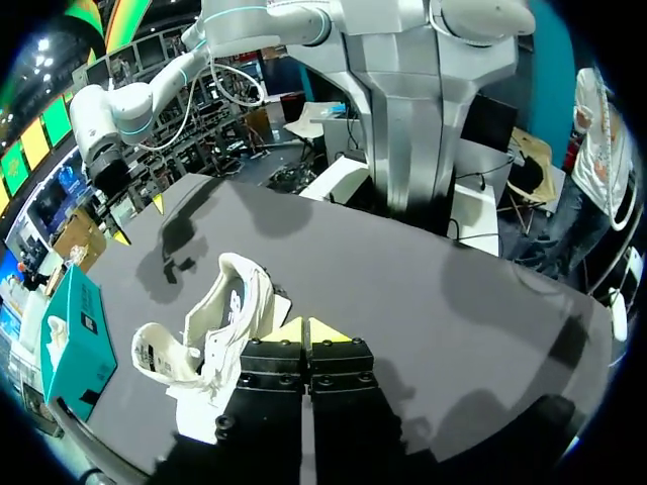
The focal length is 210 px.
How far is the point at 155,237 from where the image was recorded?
1.769ft

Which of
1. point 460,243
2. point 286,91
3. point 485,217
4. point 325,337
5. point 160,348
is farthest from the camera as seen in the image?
point 286,91

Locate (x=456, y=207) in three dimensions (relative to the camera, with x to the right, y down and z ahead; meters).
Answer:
(0.550, -0.132, 0.701)

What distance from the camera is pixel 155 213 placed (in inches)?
25.90

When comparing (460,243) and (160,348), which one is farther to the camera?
(460,243)

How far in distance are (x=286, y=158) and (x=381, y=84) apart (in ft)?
7.230

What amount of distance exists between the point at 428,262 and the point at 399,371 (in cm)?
18.6

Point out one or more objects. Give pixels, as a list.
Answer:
- shoe [226,322]

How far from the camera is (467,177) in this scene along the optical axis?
2.690 ft

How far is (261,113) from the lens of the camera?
3052 millimetres

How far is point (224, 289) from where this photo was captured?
10.80 inches

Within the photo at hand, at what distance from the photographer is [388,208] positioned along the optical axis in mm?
760

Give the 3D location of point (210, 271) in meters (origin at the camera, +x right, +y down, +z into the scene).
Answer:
(-0.217, 0.062, 0.403)

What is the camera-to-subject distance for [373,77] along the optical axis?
364mm

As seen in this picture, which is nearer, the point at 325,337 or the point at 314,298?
the point at 325,337

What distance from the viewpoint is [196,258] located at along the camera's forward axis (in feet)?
1.440

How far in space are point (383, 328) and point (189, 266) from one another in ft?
1.366

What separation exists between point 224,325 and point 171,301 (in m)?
0.206
